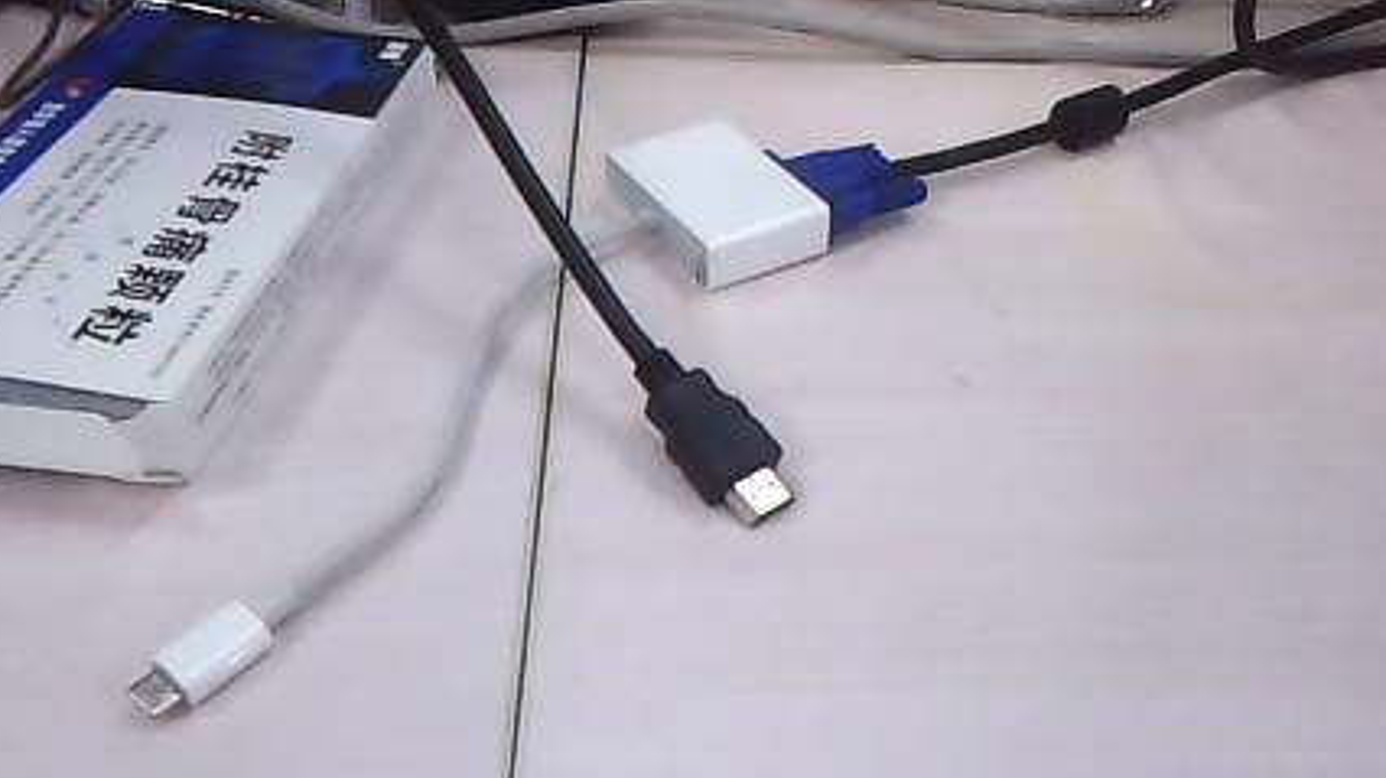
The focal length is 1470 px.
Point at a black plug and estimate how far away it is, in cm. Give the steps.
Position in the image: (727, 450)
Edges: (651, 364), (774, 512)
Apparent size = sqrt((774 - 651)**2 + (512 - 364)**2) = 192 px
Real size ~ 4.5 cm
Depth = focal length * real size / apparent size = 1470 * 4.5 / 192 = 34.5 cm
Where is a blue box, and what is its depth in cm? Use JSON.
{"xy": [95, 239], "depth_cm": 36.1}
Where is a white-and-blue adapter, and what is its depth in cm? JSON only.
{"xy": [743, 196], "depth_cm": 40.0}
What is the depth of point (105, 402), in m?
0.315
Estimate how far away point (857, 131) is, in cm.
46.1
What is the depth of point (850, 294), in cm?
39.3
